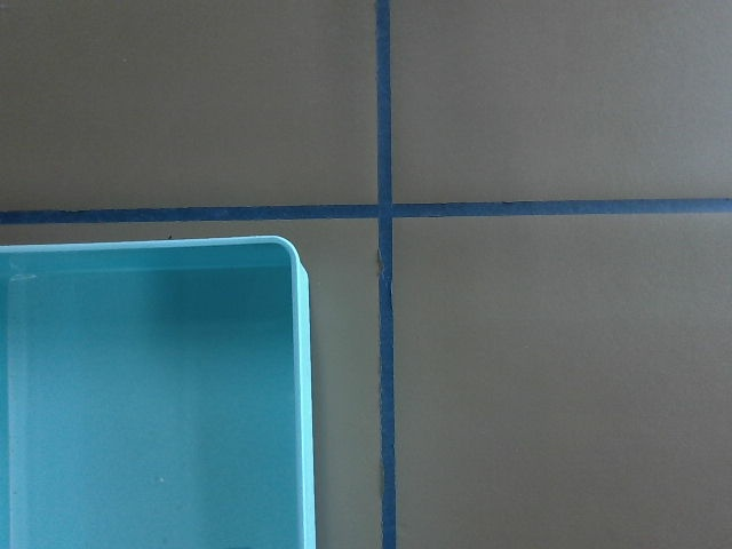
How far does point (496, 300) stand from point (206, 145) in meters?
0.245

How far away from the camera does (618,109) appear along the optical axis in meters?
0.392

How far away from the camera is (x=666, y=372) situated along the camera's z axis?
1.256 feet

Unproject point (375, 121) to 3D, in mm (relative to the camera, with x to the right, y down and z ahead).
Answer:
(6, -113, 396)

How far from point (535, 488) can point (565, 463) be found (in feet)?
0.092

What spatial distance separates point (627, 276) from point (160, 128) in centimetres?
36.4

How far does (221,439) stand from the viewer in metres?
0.385

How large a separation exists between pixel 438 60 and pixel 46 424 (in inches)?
15.67

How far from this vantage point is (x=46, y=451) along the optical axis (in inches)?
15.31

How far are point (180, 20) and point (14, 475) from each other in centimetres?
36.3

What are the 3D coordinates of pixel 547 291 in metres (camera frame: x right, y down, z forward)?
(0.132, 0.013, 0.387)

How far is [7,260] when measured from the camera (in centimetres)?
34.3

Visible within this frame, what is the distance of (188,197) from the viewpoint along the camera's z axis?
1.303 ft

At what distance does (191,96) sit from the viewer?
40.0cm

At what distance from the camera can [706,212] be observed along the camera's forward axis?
0.387 meters

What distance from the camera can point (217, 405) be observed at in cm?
38.6

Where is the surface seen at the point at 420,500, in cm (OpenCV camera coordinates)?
(3.8, 16.5, 38.4)

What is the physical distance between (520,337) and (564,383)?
45 mm
